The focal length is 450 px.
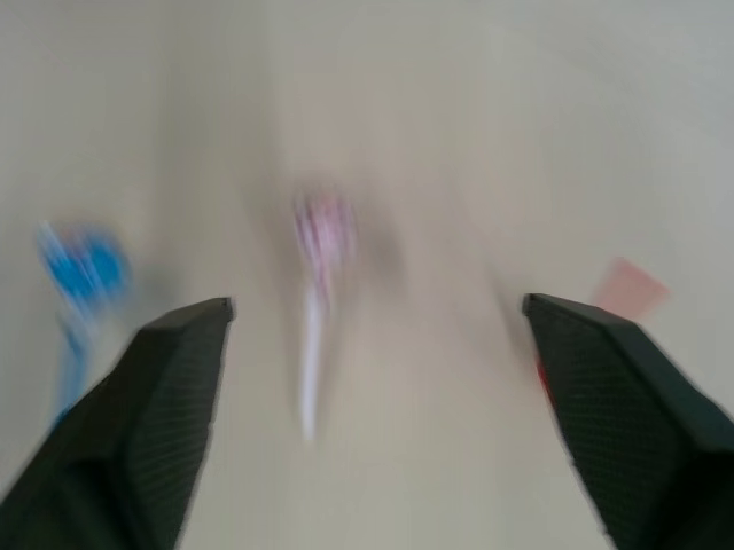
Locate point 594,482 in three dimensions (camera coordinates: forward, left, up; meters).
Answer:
(0.074, -0.039, -0.035)

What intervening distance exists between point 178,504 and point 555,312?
7.7cm

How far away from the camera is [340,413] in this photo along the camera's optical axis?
0.151 metres

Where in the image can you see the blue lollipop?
(84, 265)

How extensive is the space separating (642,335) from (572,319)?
0.012 metres

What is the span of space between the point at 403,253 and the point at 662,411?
0.126 meters

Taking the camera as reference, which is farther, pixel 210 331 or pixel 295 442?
pixel 295 442

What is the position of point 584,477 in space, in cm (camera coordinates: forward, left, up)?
(7.7, -3.9, -3.6)

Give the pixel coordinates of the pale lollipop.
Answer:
(321, 234)

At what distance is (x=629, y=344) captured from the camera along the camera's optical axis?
7.0cm

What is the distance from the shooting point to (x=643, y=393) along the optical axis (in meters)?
0.063

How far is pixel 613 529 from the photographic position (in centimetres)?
7.0

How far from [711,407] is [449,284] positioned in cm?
11.8

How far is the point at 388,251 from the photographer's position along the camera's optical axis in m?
0.181

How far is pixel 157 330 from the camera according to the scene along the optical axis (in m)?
0.074

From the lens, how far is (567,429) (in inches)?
3.30

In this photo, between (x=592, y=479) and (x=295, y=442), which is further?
(x=295, y=442)

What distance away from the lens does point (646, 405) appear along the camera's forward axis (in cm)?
6.3
